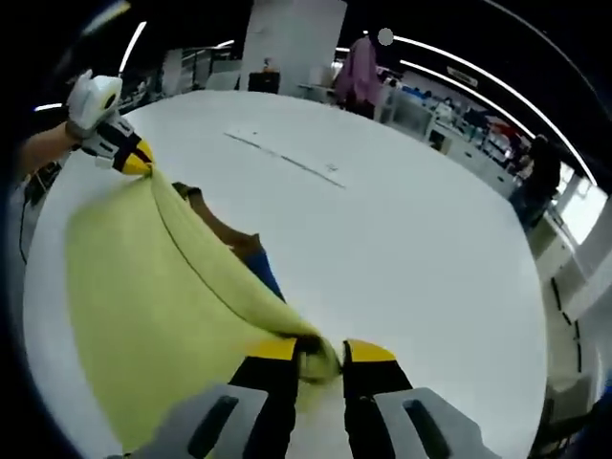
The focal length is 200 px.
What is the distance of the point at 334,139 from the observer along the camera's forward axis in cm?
39.9

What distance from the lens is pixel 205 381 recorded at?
3.48 inches

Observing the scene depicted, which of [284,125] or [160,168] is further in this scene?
[284,125]

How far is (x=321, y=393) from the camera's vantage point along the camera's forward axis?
3.95 inches

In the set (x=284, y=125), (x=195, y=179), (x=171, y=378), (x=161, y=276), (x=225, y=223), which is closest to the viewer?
(x=171, y=378)

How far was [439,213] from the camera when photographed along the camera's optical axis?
0.898 feet

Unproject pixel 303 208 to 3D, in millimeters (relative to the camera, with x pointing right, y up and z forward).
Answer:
(-15, 41, 215)

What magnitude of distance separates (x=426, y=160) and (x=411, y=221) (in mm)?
357

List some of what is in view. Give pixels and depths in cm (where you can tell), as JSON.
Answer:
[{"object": "pink hanging cloth", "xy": [358, 67]}, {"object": "pale yellow garment", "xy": [143, 287]}, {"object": "brown template", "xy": [225, 229], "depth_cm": 17.2}, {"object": "white table", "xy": [402, 249], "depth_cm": 20.2}]

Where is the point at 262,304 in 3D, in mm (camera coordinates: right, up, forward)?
(-35, -37, 122)

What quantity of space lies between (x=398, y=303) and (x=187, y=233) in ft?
0.61

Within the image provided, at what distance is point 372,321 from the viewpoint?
0.466ft

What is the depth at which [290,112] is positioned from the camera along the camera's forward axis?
0.54 meters

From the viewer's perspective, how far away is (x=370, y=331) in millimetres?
137

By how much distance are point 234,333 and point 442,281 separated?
195 mm

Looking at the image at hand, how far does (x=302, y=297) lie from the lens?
0.480 ft

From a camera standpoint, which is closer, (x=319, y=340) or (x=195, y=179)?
(x=319, y=340)

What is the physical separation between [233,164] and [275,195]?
101 mm
